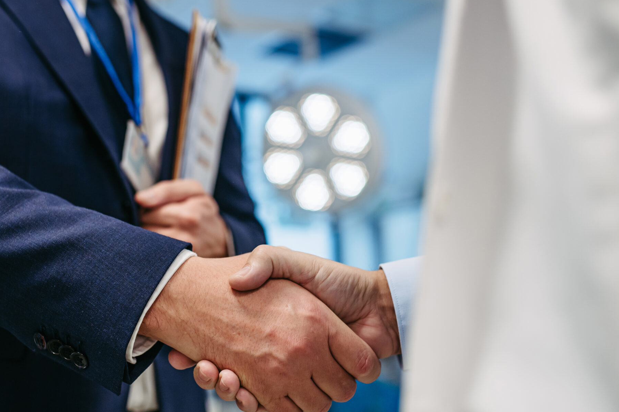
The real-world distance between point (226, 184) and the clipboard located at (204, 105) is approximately 14 centimeters.
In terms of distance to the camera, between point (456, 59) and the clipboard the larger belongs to the clipboard.
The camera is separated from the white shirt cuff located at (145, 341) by 67 centimeters.
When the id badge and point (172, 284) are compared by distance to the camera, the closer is point (172, 284).
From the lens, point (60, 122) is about 78 centimeters away.
